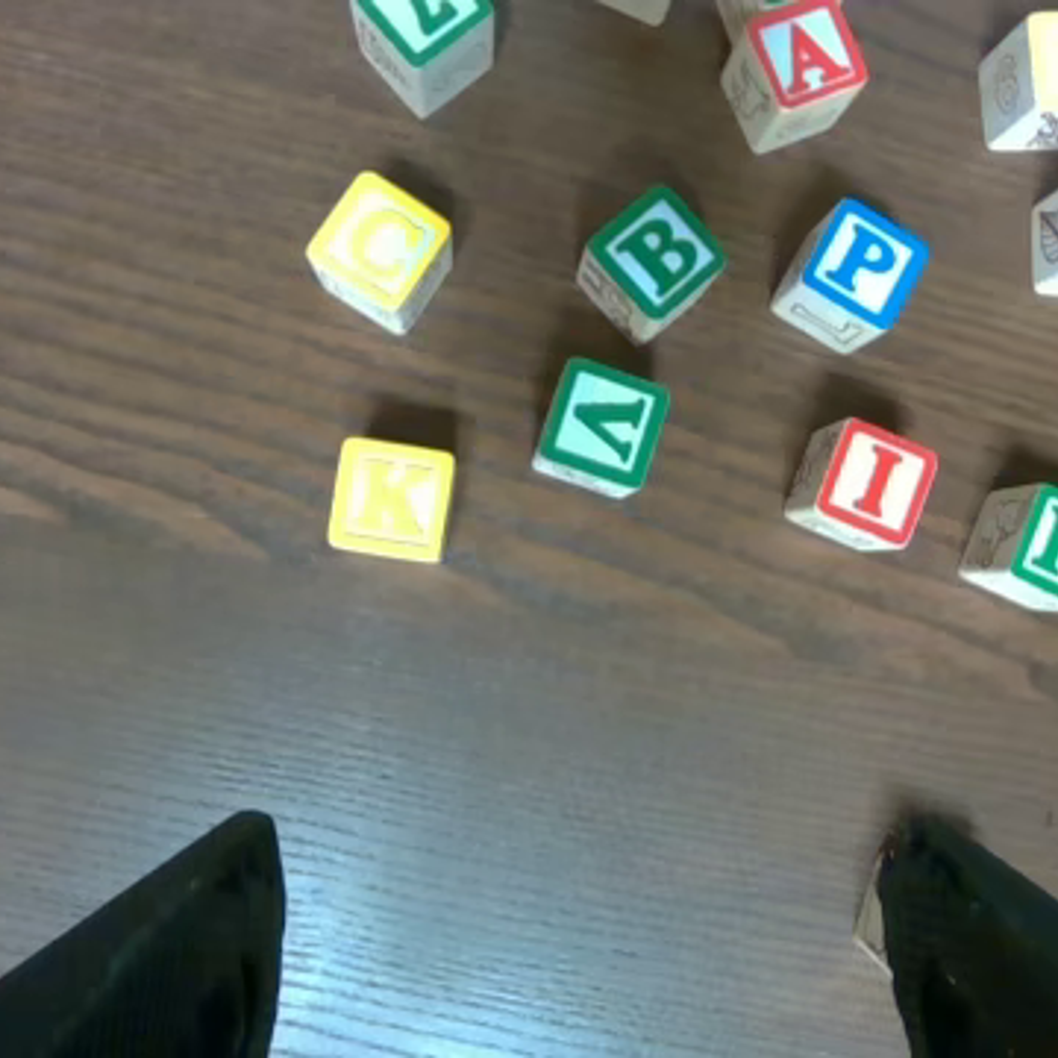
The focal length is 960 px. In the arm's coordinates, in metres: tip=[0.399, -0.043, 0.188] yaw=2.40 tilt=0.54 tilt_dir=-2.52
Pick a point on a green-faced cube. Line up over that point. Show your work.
Green-faced cube: at (1044, 542)
Where the gripper would land: (493, 689)
Offset right in the picture ≈ 0.157 m
Offset up in the picture ≈ 0.045 m
Picture right, in the arm's axes = (cos(yaw), sin(yaw)) = (cos(2.40), sin(2.40)) = (-0.737, 0.675)
Picture up, in the arm's axes = (-sin(yaw), cos(yaw)) = (-0.675, -0.737)
Move = offset right · picture right + offset up · picture up = 0.157 · (-0.737, 0.675) + 0.045 · (-0.675, -0.737) = (-0.146, 0.073) m
Target = tip + move = (0.399, -0.043) + (-0.146, 0.073) = (0.253, 0.030) m
Length of the move = √((-0.146)² + 0.073²) = 0.163 m
Lined up before the move (within 0.02 m)? 0.163 ≥ 0.02, so no
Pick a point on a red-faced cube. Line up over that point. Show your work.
Red-faced cube: at (868, 471)
Where the gripper would land: (493, 689)
Offset right in the picture ≈ 0.104 m
Offset up in the picture ≈ 0.064 m
Picture right, in the arm's axes = (cos(yaw), sin(yaw)) = (cos(2.40), sin(2.40)) = (-0.737, 0.675)
Picture up, in the arm's axes = (-sin(yaw), cos(yaw)) = (-0.675, -0.737)
Move = offset right · picture right + offset up · picture up = 0.104 · (-0.737, 0.675) + 0.064 · (-0.675, -0.737) = (-0.120, 0.023) m
Target = tip + move = (0.399, -0.043) + (-0.120, 0.023) = (0.279, -0.020) m
Length of the move = √((-0.120)² + 0.023²) = 0.122 m
Lined up before the move (within 0.02 m)? 0.122 ≥ 0.02, so no
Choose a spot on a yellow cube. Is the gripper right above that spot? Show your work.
Yellow cube: at (383, 239)
Where the gripper would land: (493, 689)
Offset right in the picture ≈ -0.033 m
Offset up in the picture ≈ 0.125 m
Picture right, in the arm's axes = (cos(yaw), sin(yaw)) = (cos(2.40), sin(2.40)) = (-0.737, 0.675)
Picture up, in the arm's axes = (-sin(yaw), cos(yaw)) = (-0.675, -0.737)
Move = offset right · picture right + offset up · picture up = -0.033 · (-0.737, 0.675) + 0.125 · (-0.675, -0.737) = (-0.060, -0.114) m
Target = tip + move = (0.399, -0.043) + (-0.060, -0.114) = (0.339, -0.157) m
Length of the move = √((-0.060)² + (-0.114)²) = 0.129 m
Lined up (within 0.02 m)? 0.129 ≥ 0.02, so no
